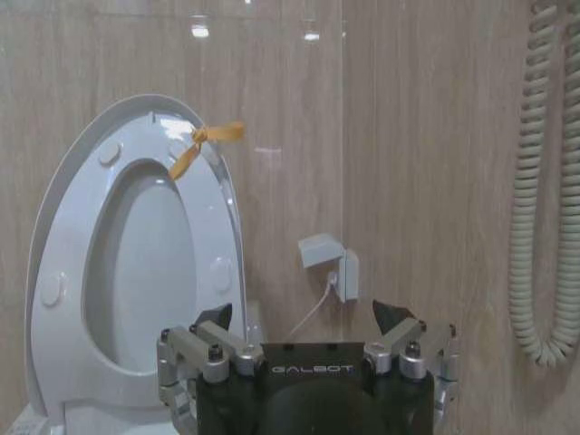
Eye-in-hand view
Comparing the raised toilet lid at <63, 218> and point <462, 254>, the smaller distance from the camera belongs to point <462, 254>.
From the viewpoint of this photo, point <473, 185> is 36 cm away.
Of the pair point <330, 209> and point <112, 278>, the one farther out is point <330, 209>.
